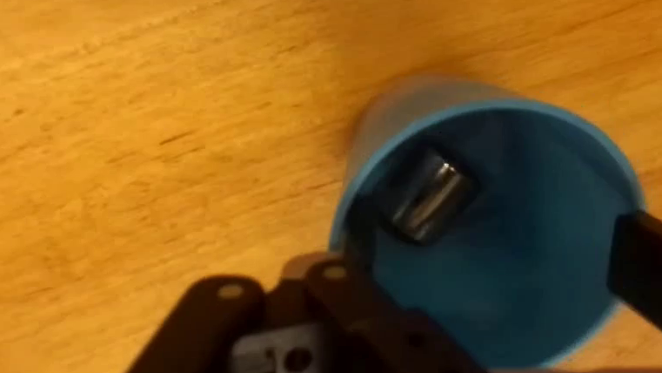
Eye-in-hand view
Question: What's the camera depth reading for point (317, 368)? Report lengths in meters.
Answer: 0.119

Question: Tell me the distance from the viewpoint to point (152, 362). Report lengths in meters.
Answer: 0.098

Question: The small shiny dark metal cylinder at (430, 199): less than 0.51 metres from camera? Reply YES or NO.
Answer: YES.

